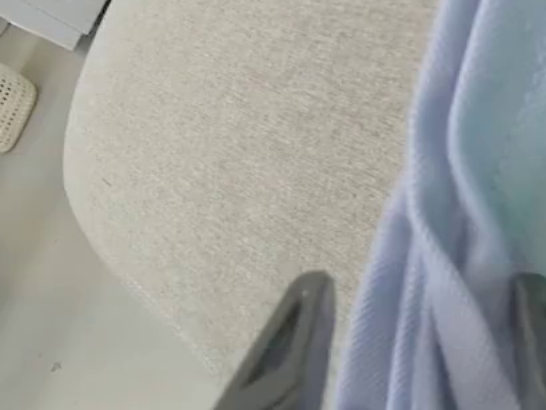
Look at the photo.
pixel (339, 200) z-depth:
22 centimetres
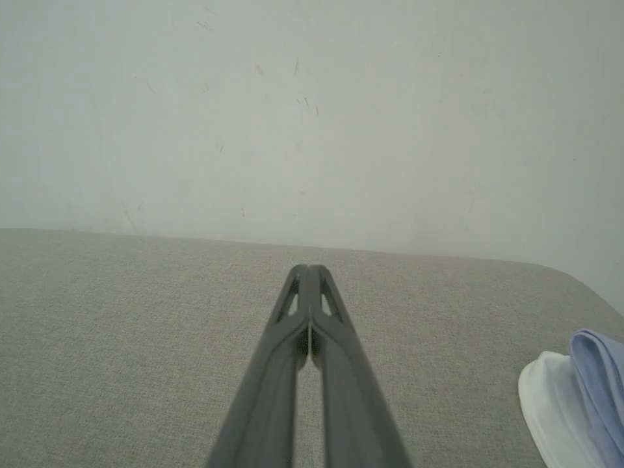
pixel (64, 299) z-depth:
35 centimetres
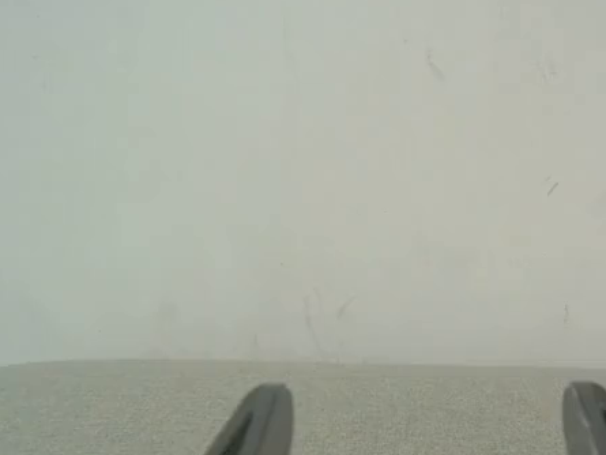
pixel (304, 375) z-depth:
51 centimetres
